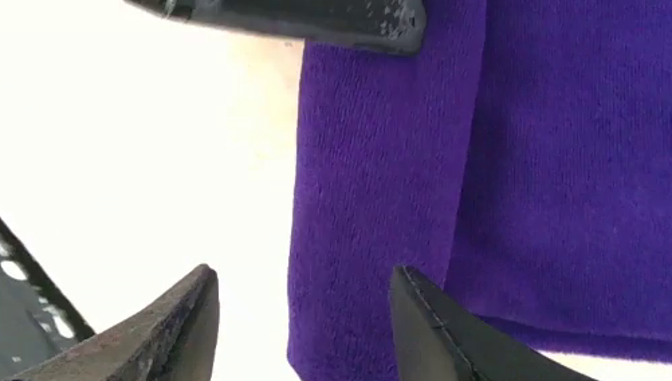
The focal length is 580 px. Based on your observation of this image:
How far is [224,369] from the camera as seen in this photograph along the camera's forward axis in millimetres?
240

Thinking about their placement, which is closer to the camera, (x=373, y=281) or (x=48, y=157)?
(x=373, y=281)

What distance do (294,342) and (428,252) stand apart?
52 mm

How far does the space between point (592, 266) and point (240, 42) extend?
0.147 meters

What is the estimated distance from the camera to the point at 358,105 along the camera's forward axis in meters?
0.171

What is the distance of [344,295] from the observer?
0.177m

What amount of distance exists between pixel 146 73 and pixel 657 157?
186 mm

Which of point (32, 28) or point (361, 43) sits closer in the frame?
point (361, 43)

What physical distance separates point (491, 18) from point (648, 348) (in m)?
0.118

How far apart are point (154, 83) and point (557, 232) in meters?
0.160

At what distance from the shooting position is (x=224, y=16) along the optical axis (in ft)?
0.403

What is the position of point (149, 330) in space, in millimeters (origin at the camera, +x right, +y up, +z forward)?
(-32, -24, 97)

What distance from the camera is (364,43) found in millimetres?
157

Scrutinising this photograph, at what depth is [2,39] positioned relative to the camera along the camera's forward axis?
0.246 meters

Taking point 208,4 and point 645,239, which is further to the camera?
point 645,239

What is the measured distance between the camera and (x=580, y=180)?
0.185 meters

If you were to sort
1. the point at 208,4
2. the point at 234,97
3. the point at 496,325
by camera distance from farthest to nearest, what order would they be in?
1. the point at 234,97
2. the point at 496,325
3. the point at 208,4

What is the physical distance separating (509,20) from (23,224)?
0.716 ft

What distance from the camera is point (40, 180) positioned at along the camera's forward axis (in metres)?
0.250

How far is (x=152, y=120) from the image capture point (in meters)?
0.233

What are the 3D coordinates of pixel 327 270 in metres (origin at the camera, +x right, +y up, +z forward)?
(-0.003, -0.024, 0.177)

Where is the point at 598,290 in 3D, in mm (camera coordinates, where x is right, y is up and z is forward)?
(84, -32, 187)

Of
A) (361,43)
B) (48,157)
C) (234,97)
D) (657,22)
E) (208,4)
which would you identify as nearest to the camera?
(208,4)
